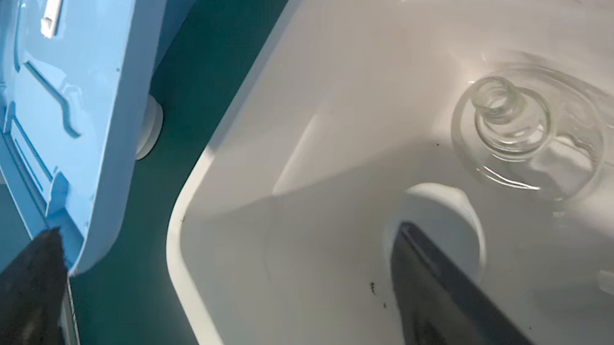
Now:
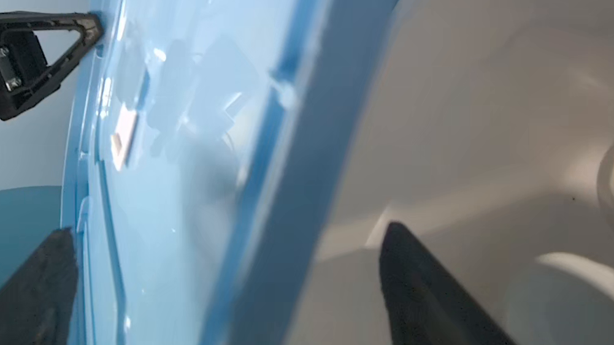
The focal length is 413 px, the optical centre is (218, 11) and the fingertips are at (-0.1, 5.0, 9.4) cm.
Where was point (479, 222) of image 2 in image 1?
[367, 167]
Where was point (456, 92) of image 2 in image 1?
[349, 55]
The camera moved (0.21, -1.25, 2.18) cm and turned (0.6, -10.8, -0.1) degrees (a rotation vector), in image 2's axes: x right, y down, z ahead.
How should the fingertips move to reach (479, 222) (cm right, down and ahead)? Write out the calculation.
Match in image 1: (367, 167)
Lens distortion: small
With the camera's turn undone = (367, 167) rotated by (-0.6, 10.8, 0.1) degrees = (463, 187)
Shift in y = 187 − 222 = -35 px
Pixels from centre = 187 − 11 = 176 px
Depth = (focal length × move down − pixels from centre × move ahead) / shift = (413 × (-1.25) − 176 × 2.18) / (-35) = (-516.25 − 383.68) / (-35) = -899.93 / (-35) = 25.7 cm
Right of the camera ≈ 16.3 cm
Down from the camera ≈ 12.4 cm
From the fingertips = (right, down, depth) − fingertips = (16.3, 12.4, 25.7) − (-0.1, 5.0, 9.4) = (16.4, 7.4, 16.3) cm
Between the fingers? no
